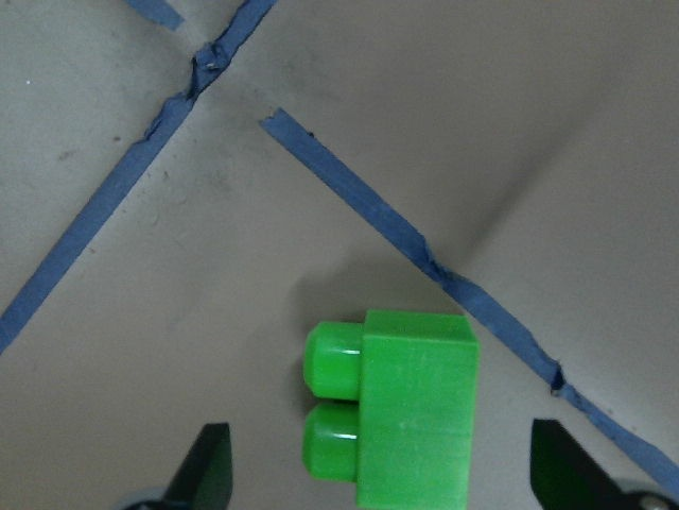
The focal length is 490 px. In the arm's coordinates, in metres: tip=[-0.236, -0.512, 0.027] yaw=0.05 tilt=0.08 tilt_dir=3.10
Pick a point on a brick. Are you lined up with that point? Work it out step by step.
Brick: at (403, 421)
Going straight down, the gripper lands at: (378, 428)
Error right in the picture ~ 0.008 m
Error up in the picture ~ 0.003 m
Picture right, in the arm's axes = (cos(yaw), sin(yaw)) = (cos(0.05), sin(0.05)) = (0.999, 0.050)
Picture up, in the arm's axes = (-sin(yaw), cos(yaw)) = (-0.050, 0.999)
Move = error right * picture right + error up * picture up = 0.008 * (0.999, 0.050) + 0.003 * (-0.050, 0.999) = (0.008, 0.003) m
New position = tip + move = (-0.236, -0.512) + (0.008, 0.003) = (-0.228, -0.509) m
Distance to move = sqrt(0.008**2 + 0.003**2) = 0.009 m
Lined up (within 0.02 m)? 0.009 < 0.02, so yes
